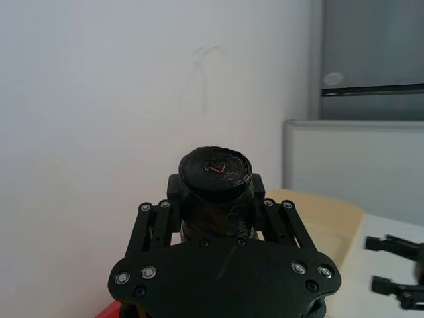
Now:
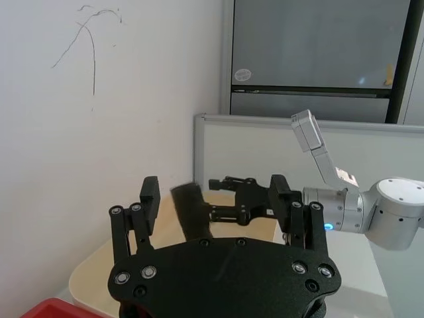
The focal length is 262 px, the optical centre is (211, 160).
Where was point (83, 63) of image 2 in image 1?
[198, 90]
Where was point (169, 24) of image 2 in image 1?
[260, 45]
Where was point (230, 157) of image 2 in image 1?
[319, 160]
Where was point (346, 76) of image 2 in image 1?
out of view
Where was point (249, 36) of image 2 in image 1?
[341, 39]
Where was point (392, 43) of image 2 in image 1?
out of view
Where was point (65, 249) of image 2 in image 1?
hidden
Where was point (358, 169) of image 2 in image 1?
out of view
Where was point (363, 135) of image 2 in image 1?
out of view
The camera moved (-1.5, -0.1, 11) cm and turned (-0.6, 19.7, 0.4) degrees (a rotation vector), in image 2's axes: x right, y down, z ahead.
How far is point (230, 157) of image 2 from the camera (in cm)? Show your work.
Match in image 1: (319, 160)
Lens distortion: small
With the camera's turn undone = (319, 160) rotated by (0.6, -19.7, -0.4) degrees = (223, 157)
Shift in x = 223 - 230 = -7 px, too small to triangulate
Depth by eye ≈ 86.9 cm
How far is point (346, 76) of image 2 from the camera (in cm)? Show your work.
Match in image 1: out of view, so can't triangulate
Depth by eye ≈ 104.4 cm
